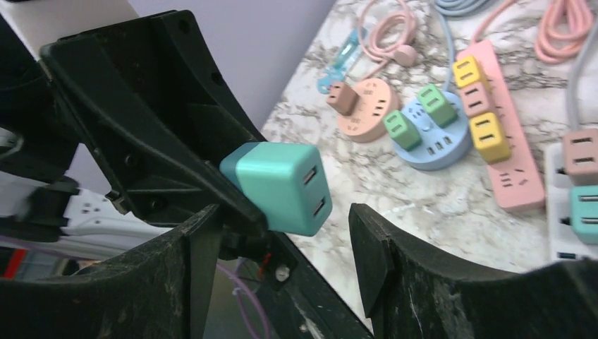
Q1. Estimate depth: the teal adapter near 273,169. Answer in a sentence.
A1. From the lens, the teal adapter near 273,169 is about 12.9 cm away.

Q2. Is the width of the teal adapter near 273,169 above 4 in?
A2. no

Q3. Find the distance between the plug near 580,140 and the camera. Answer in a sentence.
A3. From the lens, the plug near 580,140 is about 25.8 cm away.

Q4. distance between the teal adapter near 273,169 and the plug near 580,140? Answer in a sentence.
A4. The actual distance between the teal adapter near 273,169 and the plug near 580,140 is close to 28.2 cm.

